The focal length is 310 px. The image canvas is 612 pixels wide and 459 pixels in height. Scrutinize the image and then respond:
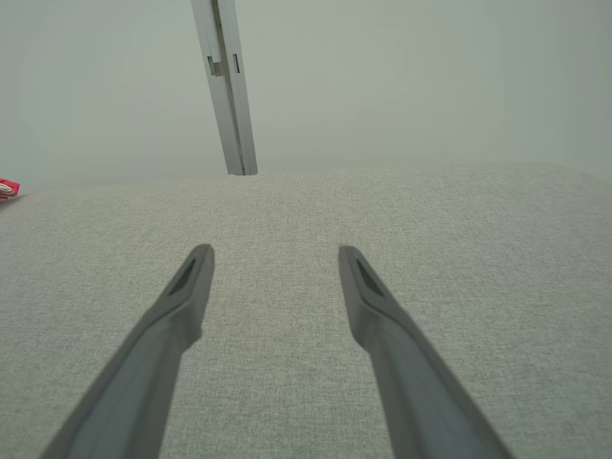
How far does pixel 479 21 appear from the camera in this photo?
23.78 inches

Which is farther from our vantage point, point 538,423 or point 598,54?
point 598,54

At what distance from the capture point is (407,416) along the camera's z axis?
6.5 centimetres

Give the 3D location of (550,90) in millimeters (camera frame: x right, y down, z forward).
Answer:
(488, -279, 675)

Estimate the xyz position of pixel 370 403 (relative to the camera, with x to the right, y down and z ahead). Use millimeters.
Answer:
(36, 98, 182)

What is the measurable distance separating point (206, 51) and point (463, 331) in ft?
2.15

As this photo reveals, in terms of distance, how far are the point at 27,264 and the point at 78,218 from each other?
0.09 meters

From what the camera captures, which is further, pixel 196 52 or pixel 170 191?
pixel 196 52

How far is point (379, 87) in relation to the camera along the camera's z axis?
66.1cm

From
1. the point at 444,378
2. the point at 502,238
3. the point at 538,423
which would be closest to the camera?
the point at 444,378

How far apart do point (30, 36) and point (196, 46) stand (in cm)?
35.9

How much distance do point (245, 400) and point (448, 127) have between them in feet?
2.31

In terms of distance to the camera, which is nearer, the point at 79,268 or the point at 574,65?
the point at 79,268

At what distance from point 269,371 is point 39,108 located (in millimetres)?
838

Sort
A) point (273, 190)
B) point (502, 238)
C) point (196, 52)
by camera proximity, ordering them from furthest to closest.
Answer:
point (196, 52) → point (273, 190) → point (502, 238)

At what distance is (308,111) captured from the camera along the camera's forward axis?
26.92 inches

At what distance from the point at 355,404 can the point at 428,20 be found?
26.35 inches

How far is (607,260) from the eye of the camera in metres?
0.28

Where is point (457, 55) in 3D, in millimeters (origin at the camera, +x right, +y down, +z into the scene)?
(289, -335, 634)

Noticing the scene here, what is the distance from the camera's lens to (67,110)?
65.5cm

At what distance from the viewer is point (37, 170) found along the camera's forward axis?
73.1 cm

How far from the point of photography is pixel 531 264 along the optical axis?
0.27m

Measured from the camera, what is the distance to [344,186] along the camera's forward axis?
1.310 ft
